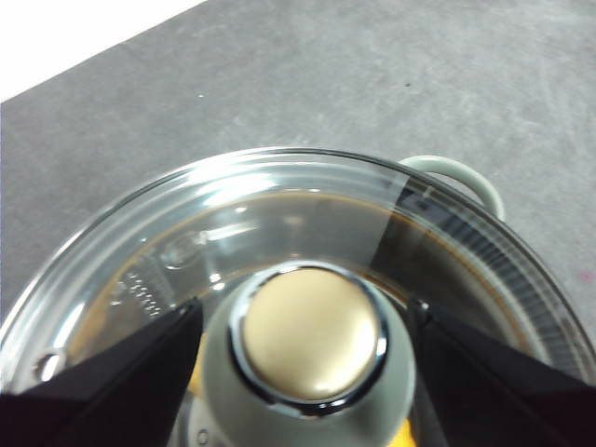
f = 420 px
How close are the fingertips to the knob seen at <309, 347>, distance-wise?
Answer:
~16 mm
